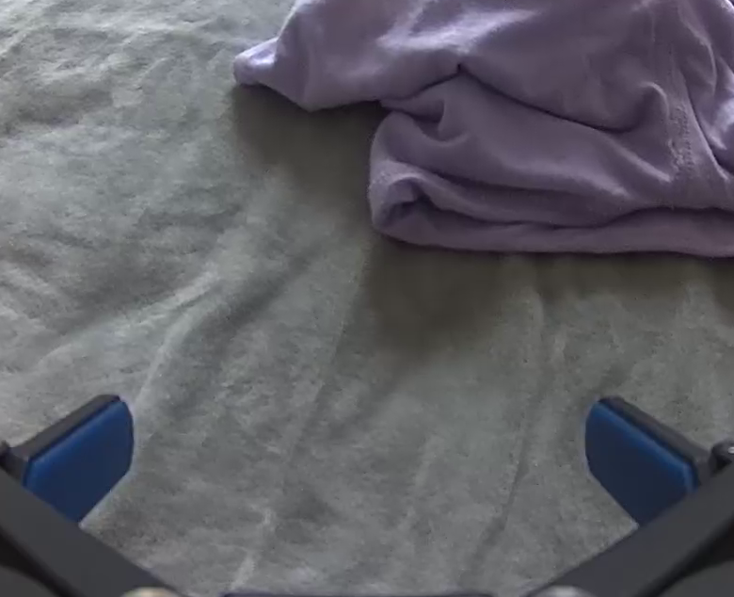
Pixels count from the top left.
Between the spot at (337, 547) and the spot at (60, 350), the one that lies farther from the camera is the spot at (60, 350).
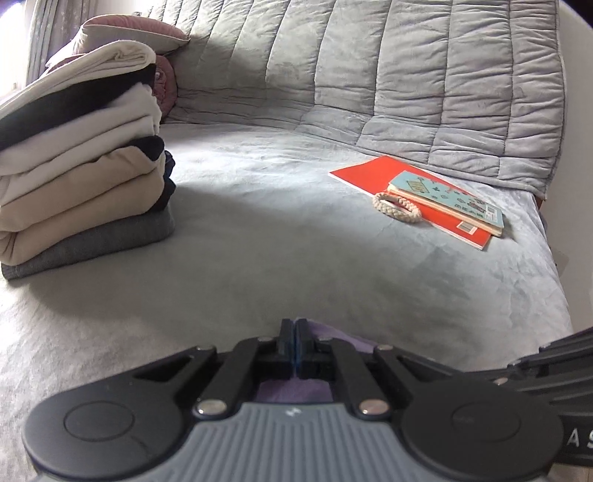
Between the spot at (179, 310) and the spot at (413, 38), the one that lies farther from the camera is the spot at (413, 38).
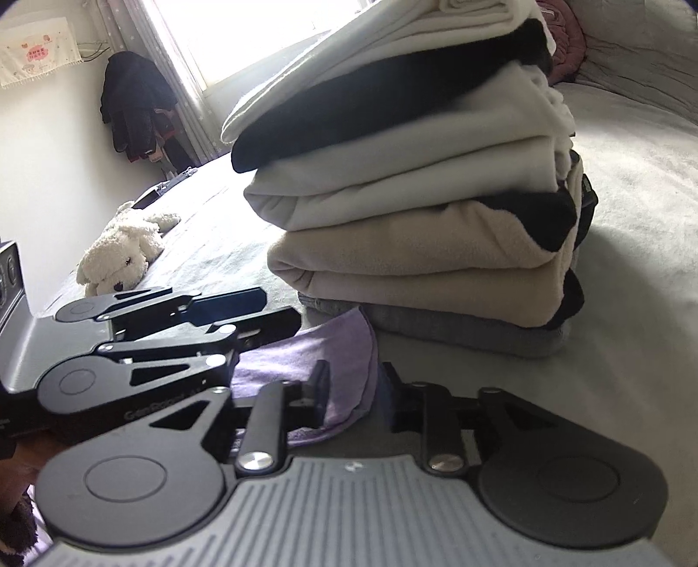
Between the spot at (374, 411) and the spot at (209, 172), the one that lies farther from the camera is the spot at (209, 172).
